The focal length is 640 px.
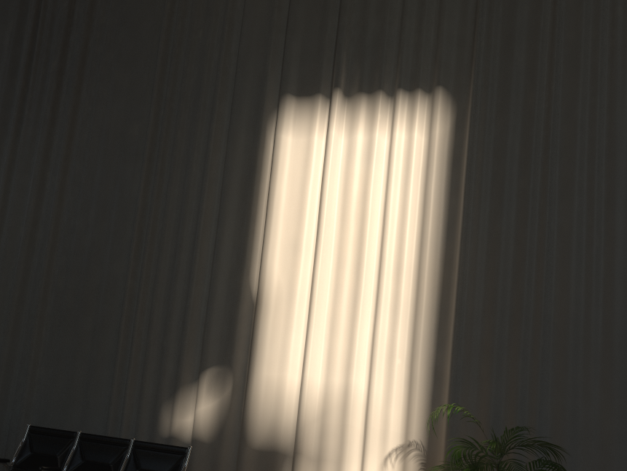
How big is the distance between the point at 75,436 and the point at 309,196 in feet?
10.7

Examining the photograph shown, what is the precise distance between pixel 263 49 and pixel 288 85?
0.58 metres

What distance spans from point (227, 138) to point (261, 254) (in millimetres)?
1377

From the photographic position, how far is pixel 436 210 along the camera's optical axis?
20.0ft

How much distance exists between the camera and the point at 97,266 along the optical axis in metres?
7.20

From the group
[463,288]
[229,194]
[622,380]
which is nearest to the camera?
[622,380]

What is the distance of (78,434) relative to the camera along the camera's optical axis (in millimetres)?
5875

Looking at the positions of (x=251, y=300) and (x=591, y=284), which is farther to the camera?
(x=251, y=300)

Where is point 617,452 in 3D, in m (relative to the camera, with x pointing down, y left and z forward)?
(1.77, -2.51, 5.04)

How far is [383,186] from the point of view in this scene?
640 centimetres

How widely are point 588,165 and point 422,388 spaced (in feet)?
8.05

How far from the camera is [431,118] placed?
6.36 meters

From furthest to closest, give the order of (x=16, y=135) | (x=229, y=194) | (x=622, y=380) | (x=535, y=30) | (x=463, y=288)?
(x=16, y=135), (x=229, y=194), (x=535, y=30), (x=463, y=288), (x=622, y=380)

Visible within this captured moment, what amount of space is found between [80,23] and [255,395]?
5091 mm

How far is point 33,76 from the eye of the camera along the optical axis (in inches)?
322

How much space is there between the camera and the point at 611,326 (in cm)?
531

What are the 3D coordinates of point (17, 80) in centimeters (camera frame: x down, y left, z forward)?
(-190, 368, 839)

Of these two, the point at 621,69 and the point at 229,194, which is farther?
the point at 229,194

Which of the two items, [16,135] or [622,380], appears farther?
[16,135]

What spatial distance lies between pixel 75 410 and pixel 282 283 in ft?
8.93

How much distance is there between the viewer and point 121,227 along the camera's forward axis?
7212 mm

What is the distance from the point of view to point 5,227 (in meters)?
7.80

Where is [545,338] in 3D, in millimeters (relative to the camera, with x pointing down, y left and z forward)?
(887, -2015, 5455)
